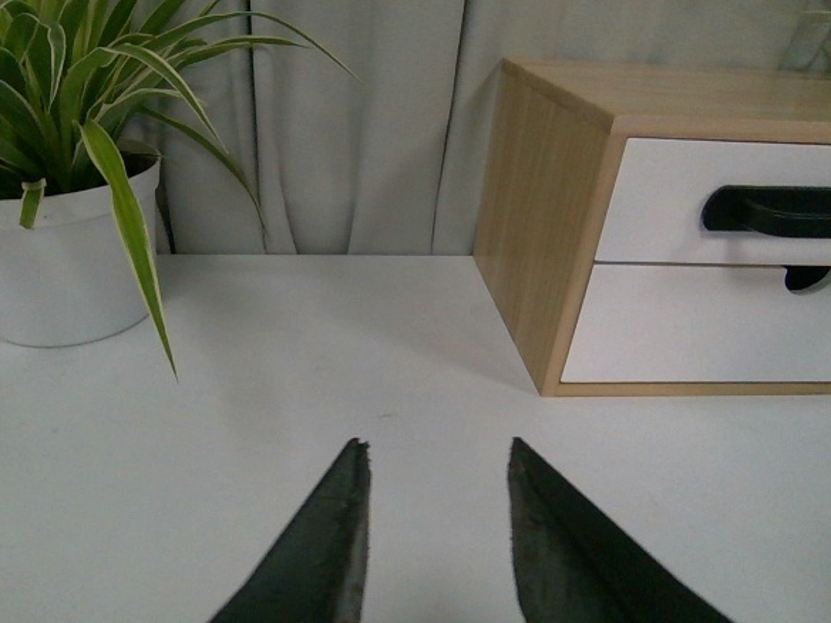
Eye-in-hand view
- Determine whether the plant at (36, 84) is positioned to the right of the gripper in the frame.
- no
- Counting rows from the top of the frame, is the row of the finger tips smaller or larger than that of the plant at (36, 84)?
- The row number is larger for the finger tips.
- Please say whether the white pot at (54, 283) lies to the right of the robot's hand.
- no
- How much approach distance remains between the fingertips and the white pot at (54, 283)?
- Depth-wise, along the approach, the white pot at (54, 283) lies in front of the fingers by 0.315 metres.
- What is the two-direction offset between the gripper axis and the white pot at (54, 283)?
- The sideways and vertical offset from the gripper's axis to the white pot at (54, 283) is 0.251 metres left and 0.103 metres down.
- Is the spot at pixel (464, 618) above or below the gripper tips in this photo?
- In the photo, the spot at pixel (464, 618) is below the gripper tips.
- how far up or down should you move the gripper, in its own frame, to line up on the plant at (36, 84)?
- In the end effector frame, the vertical misalignment between the approach axis and the plant at (36, 84) is 0.034 metres up.
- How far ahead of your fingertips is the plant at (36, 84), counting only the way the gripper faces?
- The forward offset of the plant at (36, 84) from the gripper's fingertips along the gripper's pointing direction is 0.321 metres.
